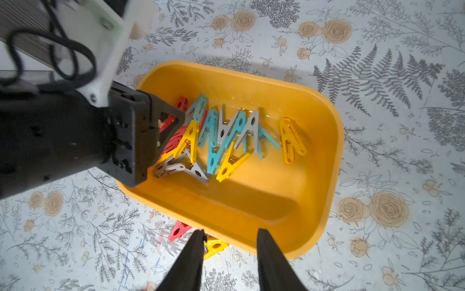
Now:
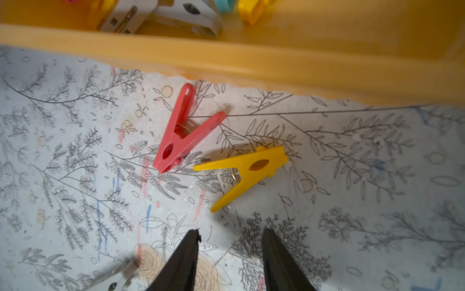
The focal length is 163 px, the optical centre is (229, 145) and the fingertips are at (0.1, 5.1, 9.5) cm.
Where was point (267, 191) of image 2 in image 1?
[220, 258]
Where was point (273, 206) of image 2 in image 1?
[222, 266]
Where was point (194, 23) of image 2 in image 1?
[198, 179]
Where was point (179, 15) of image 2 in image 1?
[193, 174]
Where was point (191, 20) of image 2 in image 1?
[197, 177]
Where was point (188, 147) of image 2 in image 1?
[186, 231]
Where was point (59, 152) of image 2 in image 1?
[111, 217]
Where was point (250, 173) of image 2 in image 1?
[213, 249]
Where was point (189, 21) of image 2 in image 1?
[196, 178]
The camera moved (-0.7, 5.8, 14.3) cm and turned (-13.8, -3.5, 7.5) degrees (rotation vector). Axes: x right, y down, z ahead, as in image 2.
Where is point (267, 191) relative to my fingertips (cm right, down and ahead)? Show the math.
Match in image 1: (220, 258)
Lens distortion: small
Without the rotation = (220, 258) rotated by (13.8, 3.5, -7.5) degrees = (241, 207)
Parallax in x = 241 - 267 = -26 px
Pixels from centre = 241 - 229 = 12 px
Depth = (focal length · move right - pixels from centre · move ahead) / parallax = (163 · (-0.7) - 12 · 14.3) / (-26) = (-114.1 - 171.6) / (-26) = -285.7 / (-26) = 11.0 cm
Right of the camera ≈ 2.6 cm
Down from the camera ≈ 2.9 cm
Offset = (right, down, depth) - fingertips = (2.6, 2.9, 11.0) - (0.1, 5.1, 9.5) = (2.5, -2.2, 1.5) cm
Between the fingers? no
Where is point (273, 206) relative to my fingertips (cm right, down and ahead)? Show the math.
Match in image 1: (222, 266)
Lens distortion: small, but non-square pixels can throw off triangulation
Depth by eye ≈ 10.3 cm
Right of the camera ≈ 2.8 cm
Down from the camera ≈ 3.6 cm
Offset = (right, down, depth) - fingertips = (2.8, 3.6, 10.3) - (0.1, 5.1, 9.5) = (2.7, -1.5, 0.8) cm
Between the fingers? maybe
